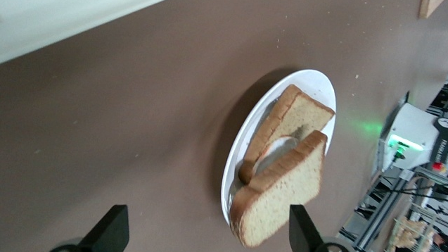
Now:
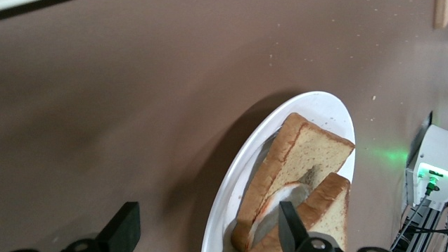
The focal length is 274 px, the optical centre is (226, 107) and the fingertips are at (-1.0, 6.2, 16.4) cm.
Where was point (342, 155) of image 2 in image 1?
[325, 119]
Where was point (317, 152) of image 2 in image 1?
[306, 115]
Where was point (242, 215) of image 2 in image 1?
[248, 156]
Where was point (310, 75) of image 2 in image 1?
[306, 56]
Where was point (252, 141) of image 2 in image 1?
[260, 104]
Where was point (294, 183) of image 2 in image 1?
[287, 136]
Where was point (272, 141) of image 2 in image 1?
[274, 104]
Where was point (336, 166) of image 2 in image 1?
[319, 127]
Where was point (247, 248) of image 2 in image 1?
[251, 178]
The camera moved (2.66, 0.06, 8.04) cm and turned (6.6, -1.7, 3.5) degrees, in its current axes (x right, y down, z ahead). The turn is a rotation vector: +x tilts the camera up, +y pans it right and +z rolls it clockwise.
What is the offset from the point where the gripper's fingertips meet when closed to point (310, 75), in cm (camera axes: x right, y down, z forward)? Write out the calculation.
Same point in image 1: (306, 56)
Lens distortion: small
Without the rotation = (306, 56) rotated by (-6.6, 1.7, -3.5) degrees = (311, 83)
Parallax in y = 83 − 75 = 8 px, too small to triangulate
Depth ≈ 28.2 cm
Right of the camera = (x − centre x) × depth / focal length = (310 − 226) × 28.2 / 274 = 8.6 cm
Down from the camera = (y − centre y) × depth / focal length = (75 − 107) × 28.2 / 274 = -3.3 cm
Offset = (right, down, depth) − fingertips = (8.6, -3.3, 28.2) − (-1.0, 6.2, 16.4) = (9.6, -9.5, 11.8) cm
Between the fingers? no
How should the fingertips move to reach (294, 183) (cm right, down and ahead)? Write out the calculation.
Same point in image 1: (287, 136)
Lens distortion: small
Without the rotation = (287, 136) rotated by (-6.6, 1.7, -3.5) degrees = (299, 165)
Parallax in y = 165 − 183 = -18 px
Pixels from centre = 165 − 107 = 58 px
Depth = (focal length × move down − pixels from centre × move ahead) / parallax = (274 × 0.06 − 58 × 8.04) / (-18) = (16.44 − 466.32) / (-18) = -449.88 / (-18) = 25.0 cm
Right of the camera = (x − centre x) × depth / focal length = (294 − 226) × 25.0 / 274 = 6.2 cm
Down from the camera = (y − centre y) × depth / focal length = (183 − 107) × 25.0 / 274 = 6.9 cm
Offset = (right, down, depth) − fingertips = (6.2, 6.9, 25.0) − (-1.0, 6.2, 16.4) = (7.2, 0.7, 8.6) cm
Between the fingers? no
